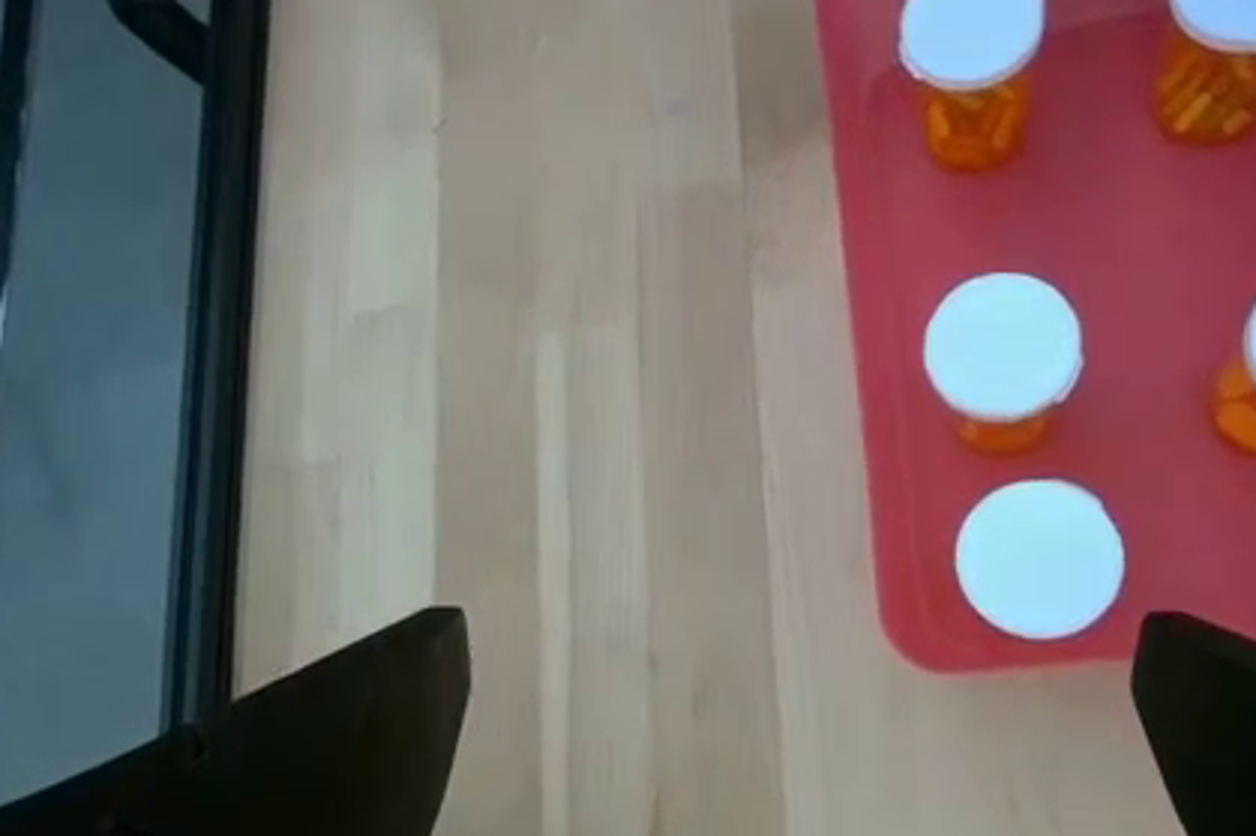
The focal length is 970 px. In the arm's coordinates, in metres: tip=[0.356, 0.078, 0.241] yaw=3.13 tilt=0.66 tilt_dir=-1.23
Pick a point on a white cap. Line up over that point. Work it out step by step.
White cap: pixel (1041, 546)
Spot straight below the gripper: (900, 719)
Gap right in the picture ≈ 0.046 m
Gap up in the picture ≈ 0.046 m
Picture right, in the arm's axes = (cos(yaw), sin(yaw)) = (cos(3.13), sin(3.13)) = (-1.000, 0.012)
Picture up, in the arm's axes = (-sin(yaw), cos(yaw)) = (-0.012, -1.000)
Move = gap right × picture right + gap up × picture up = 0.046 × (-1.000, 0.012) + 0.046 × (-0.012, -1.000) = (-0.047, -0.045) m
Goal = tip + move = (0.356, 0.078) + (-0.047, -0.045) = (0.309, 0.033) m
Distance to move = √((-0.047)² + (-0.045)²) = 0.065 m
Lined up before moving (within 0.02 m)? 0.065 ≥ 0.02, so no
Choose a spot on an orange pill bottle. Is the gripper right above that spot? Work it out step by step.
Orange pill bottle: pixel (975, 7)
Spot straight below the gripper: (900, 719)
Gap right in the picture ≈ 0.043 m
Gap up in the picture ≈ 0.226 m
Picture right, in the arm's axes = (cos(yaw), sin(yaw)) = (cos(3.13), sin(3.13)) = (-1.000, 0.012)
Picture up, in the arm's axes = (-sin(yaw), cos(yaw)) = (-0.012, -1.000)
Move = gap right × picture right + gap up × picture up = 0.043 × (-1.000, 0.012) + 0.226 × (-0.012, -1.000) = (-0.046, -0.225) m
Goal = tip + move = (0.356, 0.078) + (-0.046, -0.225) = (0.310, -0.147) m
Distance to move = √((-0.046)² + (-0.225)²) = 0.230 m
Lined up (within 0.02 m)? 0.230 ≥ 0.02, so no
